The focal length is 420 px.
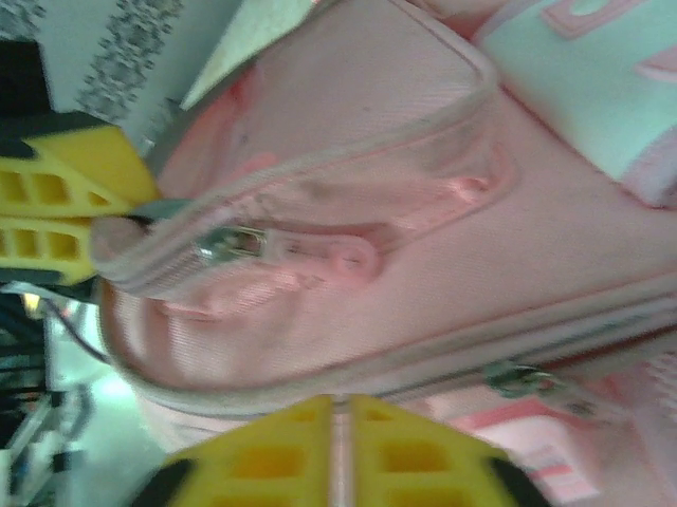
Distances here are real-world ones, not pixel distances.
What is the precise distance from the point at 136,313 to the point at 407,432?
0.107m

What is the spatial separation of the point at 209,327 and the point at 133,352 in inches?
1.19

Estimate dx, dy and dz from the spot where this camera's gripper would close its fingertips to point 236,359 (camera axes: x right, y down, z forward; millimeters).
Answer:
(-30, -6, 27)

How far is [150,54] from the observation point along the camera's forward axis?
0.579 meters

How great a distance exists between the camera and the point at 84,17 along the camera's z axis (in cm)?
51.5

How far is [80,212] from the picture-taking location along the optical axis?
13.7 centimetres

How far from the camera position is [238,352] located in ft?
0.397

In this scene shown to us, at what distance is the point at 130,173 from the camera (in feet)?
0.470

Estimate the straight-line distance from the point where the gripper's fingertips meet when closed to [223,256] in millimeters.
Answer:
51

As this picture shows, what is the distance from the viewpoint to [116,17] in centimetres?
52.9

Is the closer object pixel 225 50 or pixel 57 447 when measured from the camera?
pixel 225 50

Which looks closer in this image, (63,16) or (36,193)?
(36,193)

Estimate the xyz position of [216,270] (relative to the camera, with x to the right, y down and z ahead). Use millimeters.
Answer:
(-34, 4, 115)

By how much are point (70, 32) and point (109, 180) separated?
1.752 feet

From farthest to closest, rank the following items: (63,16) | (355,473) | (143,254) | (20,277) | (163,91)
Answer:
(163,91) > (63,16) > (20,277) > (143,254) > (355,473)

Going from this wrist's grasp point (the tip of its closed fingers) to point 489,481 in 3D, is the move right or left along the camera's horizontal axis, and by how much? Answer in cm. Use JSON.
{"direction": "right", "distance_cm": 2.1}

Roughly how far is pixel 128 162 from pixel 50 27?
0.525 metres

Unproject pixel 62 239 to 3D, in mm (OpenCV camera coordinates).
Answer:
(-97, -7, 145)

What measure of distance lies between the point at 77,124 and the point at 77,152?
0.068 feet

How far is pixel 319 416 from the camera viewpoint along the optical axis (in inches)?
3.10

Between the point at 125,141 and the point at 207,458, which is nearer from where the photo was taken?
the point at 207,458

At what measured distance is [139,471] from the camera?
0.519 meters

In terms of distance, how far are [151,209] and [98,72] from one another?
562 mm

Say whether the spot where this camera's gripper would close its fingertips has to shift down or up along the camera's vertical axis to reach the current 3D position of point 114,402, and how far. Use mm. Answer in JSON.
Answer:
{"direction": "down", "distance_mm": 176}

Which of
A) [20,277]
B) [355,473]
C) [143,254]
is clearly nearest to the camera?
[355,473]

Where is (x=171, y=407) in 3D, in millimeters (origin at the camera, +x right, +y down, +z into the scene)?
(-52, 46, 128)

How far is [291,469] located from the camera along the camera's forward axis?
2.82 inches
